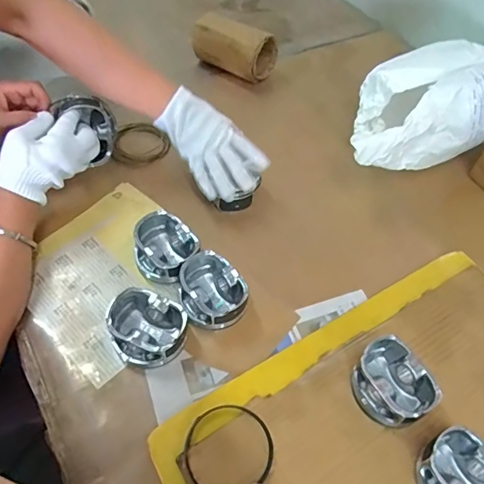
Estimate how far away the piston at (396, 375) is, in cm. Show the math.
Endpoints: (365, 347), (422, 417)
Actual span: about 9.9 cm
Apparent span = sqrt((422 - 365)^2 + (417 - 347)^2) = 90 px
Focal length: about 440 px
Depth = focal length * actual span / apparent span = 440 * 9.9 / 90 = 48.4 cm
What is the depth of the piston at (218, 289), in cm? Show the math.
Endpoints: (211, 250), (211, 329)
Actual span: about 9.6 cm
Apparent span = 329 - 250 = 79 px
Depth = focal length * actual span / apparent span = 440 * 9.6 / 79 = 53.5 cm
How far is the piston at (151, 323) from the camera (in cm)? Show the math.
Endpoints: (105, 323), (187, 323)
Actual span: about 9.4 cm
Apparent span = 187 - 105 = 82 px
Depth = focal length * actual span / apparent span = 440 * 9.4 / 82 = 50.4 cm
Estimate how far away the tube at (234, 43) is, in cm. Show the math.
Endpoints: (192, 31), (275, 63)
Actual span: about 16.7 cm
Apparent span = sqrt((275 - 192)^2 + (63 - 31)^2) = 89 px
Depth = focal length * actual span / apparent span = 440 * 16.7 / 89 = 82.6 cm
